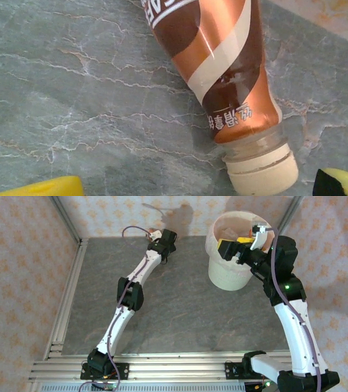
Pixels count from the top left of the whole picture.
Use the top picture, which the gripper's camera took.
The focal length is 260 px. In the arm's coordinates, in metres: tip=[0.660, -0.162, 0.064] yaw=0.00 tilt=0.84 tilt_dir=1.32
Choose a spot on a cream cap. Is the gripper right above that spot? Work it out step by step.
Cream cap: at (262, 175)
Where the gripper would land: (177, 182)
Gap right in the image: about 0.033 m
Gap up in the image: about 0.003 m
Image right, in the arm's axes = (cos(yaw), sin(yaw)) = (cos(0.00), sin(0.00)) = (1.000, 0.000)
Image up, in the arm's axes = (-sin(yaw), cos(yaw)) = (0.000, 1.000)
Move = gap right * image right + gap up * image up = 0.033 * (1.000, 0.000) + 0.003 * (0.000, 1.000) = (0.033, 0.003) m
New position = tip + move = (0.660, -0.162) + (0.033, 0.003) = (0.693, -0.159) m
Distance to move = sqrt(0.033^2 + 0.003^2) = 0.033 m
Lined up (within 0.02 m)? 0.033 >= 0.02, so no
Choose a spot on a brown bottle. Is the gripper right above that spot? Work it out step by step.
Brown bottle: at (204, 46)
Where the gripper would land: (177, 182)
Gap right in the image: about 0.003 m
Gap up in the image: about 0.054 m
Image right, in the arm's axes = (cos(yaw), sin(yaw)) = (cos(0.00), sin(0.00)) = (1.000, 0.000)
Image up, in the arm's axes = (-sin(yaw), cos(yaw)) = (0.000, 1.000)
Move = gap right * image right + gap up * image up = 0.003 * (1.000, 0.000) + 0.054 * (0.000, 1.000) = (0.003, 0.054) m
New position = tip + move = (0.660, -0.162) + (0.003, 0.054) = (0.663, -0.108) m
Distance to move = sqrt(0.003^2 + 0.054^2) = 0.054 m
Lined up (within 0.02 m)? 0.054 >= 0.02, so no
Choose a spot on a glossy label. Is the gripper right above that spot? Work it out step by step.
Glossy label: at (211, 14)
Where the gripper would land: (177, 182)
Gap right in the image: about 0.004 m
Gap up in the image: about 0.066 m
Image right, in the arm's axes = (cos(yaw), sin(yaw)) = (cos(0.00), sin(0.00)) = (1.000, 0.000)
Image up, in the arm's axes = (-sin(yaw), cos(yaw)) = (0.000, 1.000)
Move = gap right * image right + gap up * image up = 0.004 * (1.000, 0.000) + 0.066 * (0.000, 1.000) = (0.004, 0.066) m
New position = tip + move = (0.660, -0.162) + (0.004, 0.066) = (0.664, -0.096) m
Distance to move = sqrt(0.004^2 + 0.066^2) = 0.066 m
Lined up (within 0.02 m)? 0.066 >= 0.02, so no
